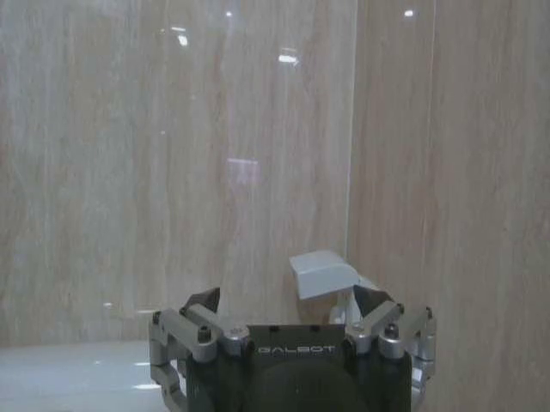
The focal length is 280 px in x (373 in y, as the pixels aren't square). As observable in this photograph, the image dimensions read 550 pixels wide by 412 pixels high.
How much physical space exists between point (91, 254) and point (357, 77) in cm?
58.9

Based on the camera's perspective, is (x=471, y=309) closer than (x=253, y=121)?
Yes

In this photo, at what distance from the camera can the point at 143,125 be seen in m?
0.539

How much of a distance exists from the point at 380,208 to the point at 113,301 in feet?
1.702

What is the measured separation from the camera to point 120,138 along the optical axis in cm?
53.3

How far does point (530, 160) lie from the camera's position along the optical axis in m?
0.245

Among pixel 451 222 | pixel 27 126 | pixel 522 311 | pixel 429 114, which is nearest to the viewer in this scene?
pixel 522 311

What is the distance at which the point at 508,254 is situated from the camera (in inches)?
10.22

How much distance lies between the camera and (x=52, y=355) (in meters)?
0.413

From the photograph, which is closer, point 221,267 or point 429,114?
point 429,114

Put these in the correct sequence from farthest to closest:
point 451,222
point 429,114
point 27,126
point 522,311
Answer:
point 27,126 → point 429,114 → point 451,222 → point 522,311

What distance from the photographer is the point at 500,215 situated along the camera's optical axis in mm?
269

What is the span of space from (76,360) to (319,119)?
52.3 cm

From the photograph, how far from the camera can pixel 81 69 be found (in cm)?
51.5

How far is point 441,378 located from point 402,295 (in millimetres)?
98

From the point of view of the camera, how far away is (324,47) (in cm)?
58.7

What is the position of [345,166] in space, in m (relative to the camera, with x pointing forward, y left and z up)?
(0.599, -0.141, 0.069)

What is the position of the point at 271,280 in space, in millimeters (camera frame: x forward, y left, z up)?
(588, 14, -110)

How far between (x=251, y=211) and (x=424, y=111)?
33.8 centimetres

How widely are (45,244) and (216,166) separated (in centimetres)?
33.1

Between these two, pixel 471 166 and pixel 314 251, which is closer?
pixel 471 166

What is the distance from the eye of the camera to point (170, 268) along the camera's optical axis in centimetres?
56.0

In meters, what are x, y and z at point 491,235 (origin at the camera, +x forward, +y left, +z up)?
(0.277, -0.211, -0.019)
